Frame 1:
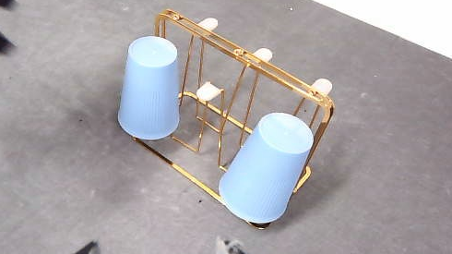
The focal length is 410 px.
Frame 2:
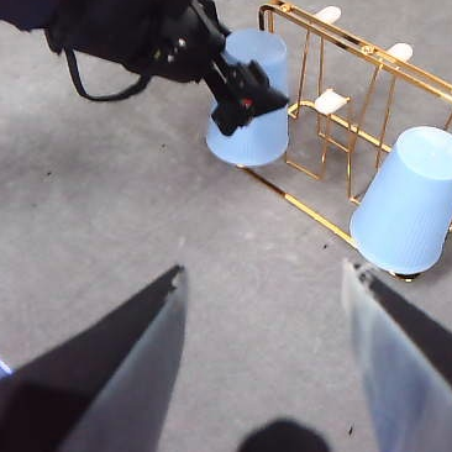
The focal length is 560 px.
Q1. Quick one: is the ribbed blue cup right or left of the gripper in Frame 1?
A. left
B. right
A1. A

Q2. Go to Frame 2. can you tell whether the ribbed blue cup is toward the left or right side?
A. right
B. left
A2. A

